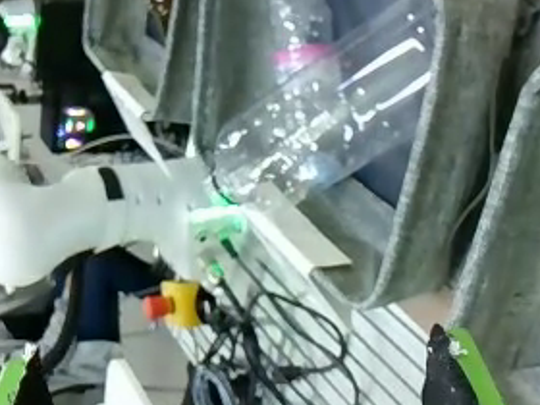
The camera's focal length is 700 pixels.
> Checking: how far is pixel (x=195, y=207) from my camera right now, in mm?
I'd estimate 927 mm.
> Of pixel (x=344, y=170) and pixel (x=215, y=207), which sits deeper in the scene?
Pixel (x=215, y=207) is further.
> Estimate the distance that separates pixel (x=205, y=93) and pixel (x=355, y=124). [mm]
I get 189 mm.
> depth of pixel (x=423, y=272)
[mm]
About 442 mm from the camera.
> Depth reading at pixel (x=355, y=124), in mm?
469 mm, roughly.
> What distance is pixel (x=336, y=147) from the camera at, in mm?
Depth: 487 mm.
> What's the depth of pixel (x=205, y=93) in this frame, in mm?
That's 613 mm.
